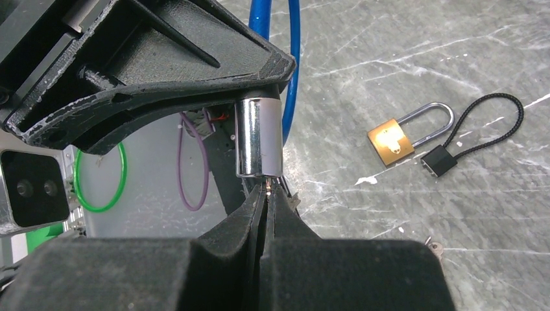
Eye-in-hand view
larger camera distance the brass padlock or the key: brass padlock
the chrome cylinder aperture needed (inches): 0.9
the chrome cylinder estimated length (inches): 1.6
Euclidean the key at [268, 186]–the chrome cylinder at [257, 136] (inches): 1.0
